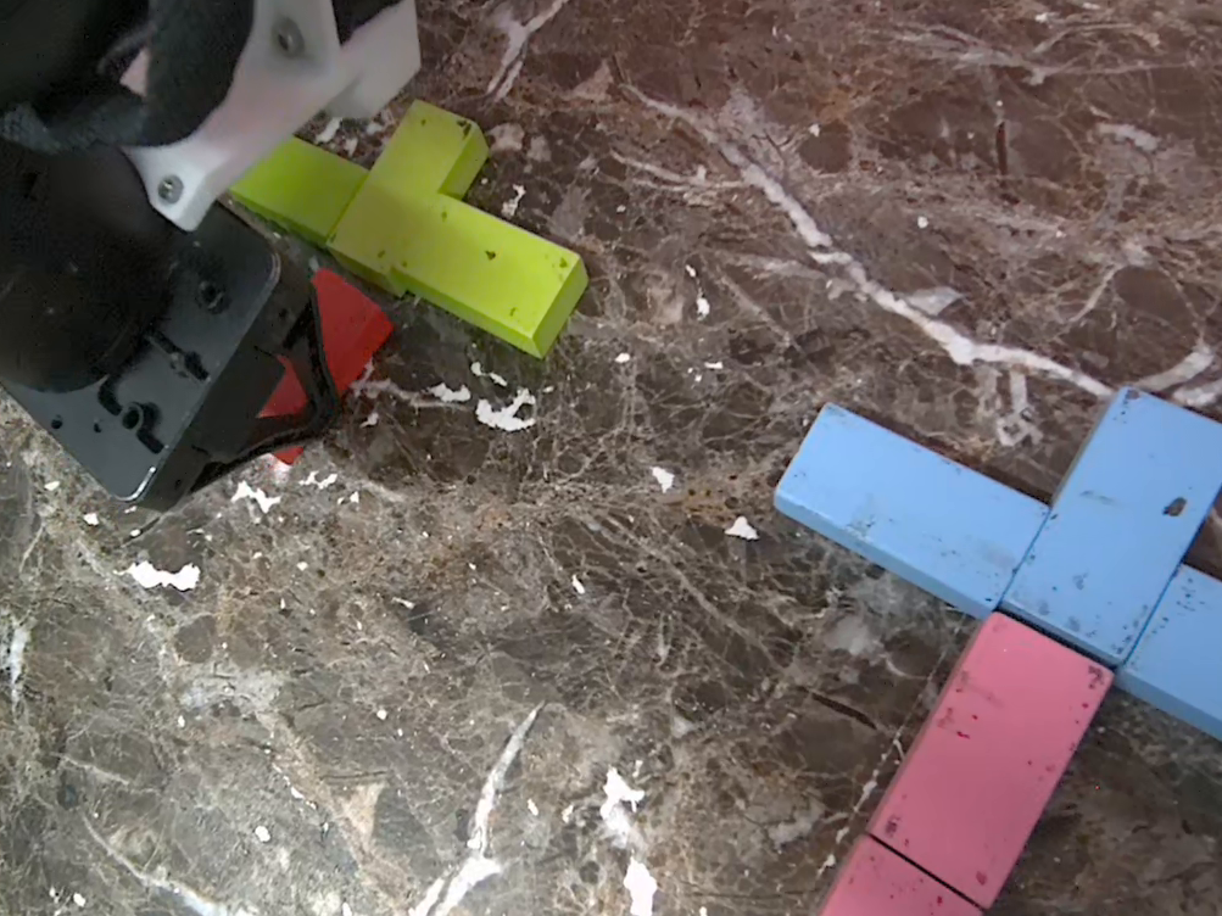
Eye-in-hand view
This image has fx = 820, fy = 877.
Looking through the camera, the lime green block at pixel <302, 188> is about 12.0 inches away.
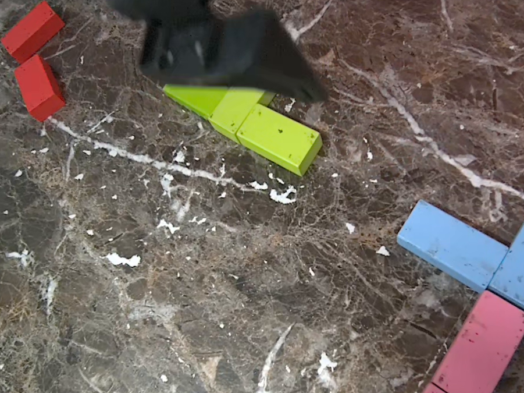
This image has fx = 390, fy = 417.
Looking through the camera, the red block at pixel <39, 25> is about 15.8 inches away.
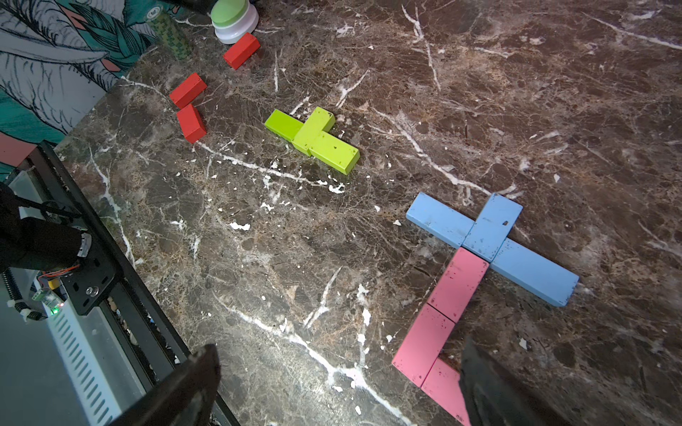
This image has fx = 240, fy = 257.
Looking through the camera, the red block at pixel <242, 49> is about 16.1 inches away.
